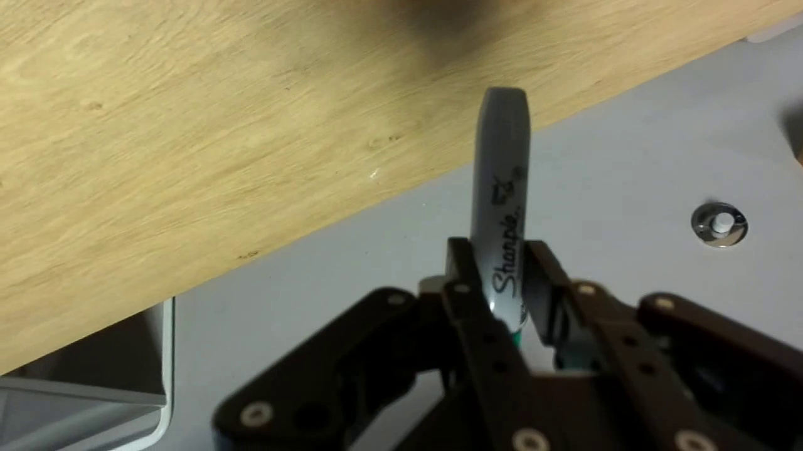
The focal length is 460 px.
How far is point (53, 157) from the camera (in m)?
0.376
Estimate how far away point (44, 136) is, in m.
0.358
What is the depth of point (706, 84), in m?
0.747
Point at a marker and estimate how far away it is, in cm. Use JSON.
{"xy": [499, 182], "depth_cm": 15.6}
